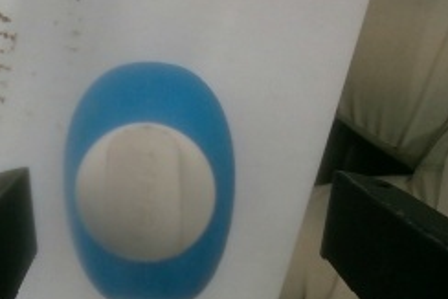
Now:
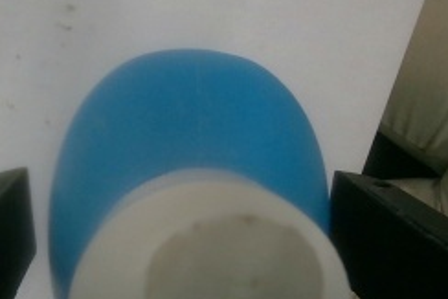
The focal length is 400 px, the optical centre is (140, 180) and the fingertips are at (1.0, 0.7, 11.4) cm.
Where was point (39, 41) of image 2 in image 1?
[51, 60]
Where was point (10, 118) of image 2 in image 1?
[27, 123]
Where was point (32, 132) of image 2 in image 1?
[46, 135]
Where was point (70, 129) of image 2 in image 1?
[69, 131]
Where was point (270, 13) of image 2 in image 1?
[239, 33]
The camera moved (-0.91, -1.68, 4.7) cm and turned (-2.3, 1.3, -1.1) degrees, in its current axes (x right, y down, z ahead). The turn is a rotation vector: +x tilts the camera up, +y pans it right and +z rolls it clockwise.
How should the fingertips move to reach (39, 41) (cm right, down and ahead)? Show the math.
In image 1: (51, 60)
Lens distortion: small
Without the rotation = (51, 60) rotated by (2.3, -1.3, 1.1) degrees = (43, 40)
Disparity in x = 43 - 39 = 4 px, too small to triangulate
Depth ≈ 22.1 cm
Right of the camera = (x - centre x) · depth / focal length = (39 - 140) · 22.1 / 400 = -5.6 cm
Down from the camera = (y - centre y) · depth / focal length = (41 - 180) · 22.1 / 400 = -7.7 cm
From the fingertips = (right, down, depth) - fingertips = (-5.6, -7.7, 22.1) - (1.0, 0.7, 11.4) = (-6.6, -8.4, 10.7) cm
If I closed now, would that point be between the fingertips? no
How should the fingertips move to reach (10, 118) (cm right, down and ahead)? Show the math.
In image 1: (27, 123)
Lens distortion: small
Without the rotation = (27, 123) rotated by (2.3, -1.3, 1.1) degrees = (18, 104)
Disparity in y = 104 - 118 = -14 px
Pixels from centre = 104 - 180 = -76 px
Depth = (focal length · move down - pixels from centre · move ahead) / disparity = (400 · (-1.68) - (-76) · 4.7) / (-14) = (-672 - (-357.2)) / (-14) = -314.8 / (-14) = 22.5 cm
Right of the camera = (x - centre x) · depth / focal length = (10 - 140) · 22.5 / 400 = -7.3 cm
Down from the camera = (y - centre y) · depth / focal length = (118 - 180) · 22.5 / 400 = -3.5 cm
From the fingertips = (right, down, depth) - fingertips = (-7.3, -3.5, 22.5) - (1.0, 0.7, 11.4) = (-8.3, -4.2, 11.1) cm
If I closed now, would that point be between the fingertips? no
